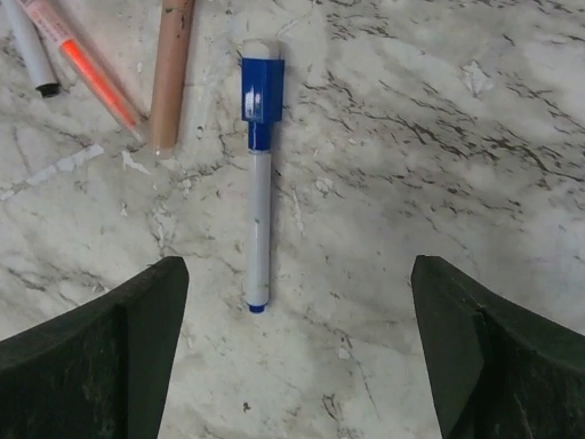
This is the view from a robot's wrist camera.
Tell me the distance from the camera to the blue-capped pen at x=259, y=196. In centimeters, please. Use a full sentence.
Relative to the camera, the blue-capped pen at x=259, y=196 sits at a depth of 20.4 centimetres.
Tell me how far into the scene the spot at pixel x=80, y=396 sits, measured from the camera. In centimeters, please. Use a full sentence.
The spot at pixel x=80, y=396 sits 8.6 centimetres from the camera.
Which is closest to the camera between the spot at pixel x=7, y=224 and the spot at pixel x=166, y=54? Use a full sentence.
Out of the spot at pixel x=7, y=224 and the spot at pixel x=166, y=54, closest to the camera is the spot at pixel x=166, y=54.
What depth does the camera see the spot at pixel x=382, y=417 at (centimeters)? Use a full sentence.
In camera coordinates, the spot at pixel x=382, y=417 has a depth of 21.4 centimetres.
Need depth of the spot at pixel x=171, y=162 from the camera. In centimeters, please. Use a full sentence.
In camera coordinates, the spot at pixel x=171, y=162 has a depth of 22.7 centimetres.
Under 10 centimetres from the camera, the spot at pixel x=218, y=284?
No
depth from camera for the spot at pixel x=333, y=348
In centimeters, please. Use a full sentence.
From the lens, the spot at pixel x=333, y=348 is about 21.5 centimetres away.
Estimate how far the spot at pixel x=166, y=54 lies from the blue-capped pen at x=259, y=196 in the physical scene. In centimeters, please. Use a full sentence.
The distance of the blue-capped pen at x=259, y=196 from the spot at pixel x=166, y=54 is about 6.8 centimetres.
